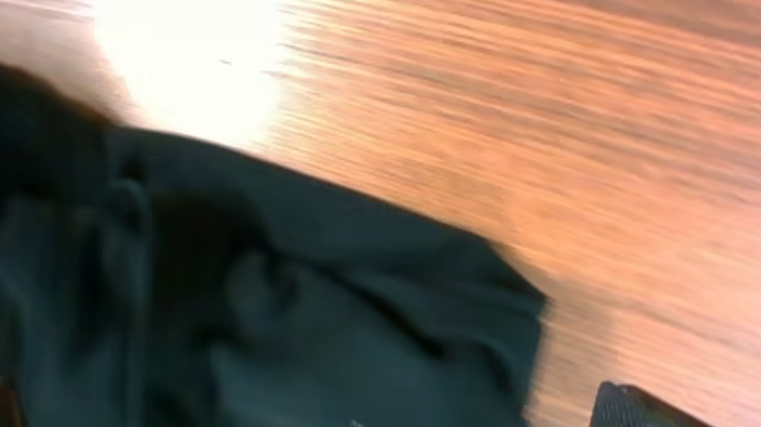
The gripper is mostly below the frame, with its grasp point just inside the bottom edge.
distance camera the black garment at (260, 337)
(Unit: centimeters) Just the number. Answer: 22.6
How much lateral travel brings the tool tip in line with the black garment? (Unit: centimeters) Answer: 2.4 left
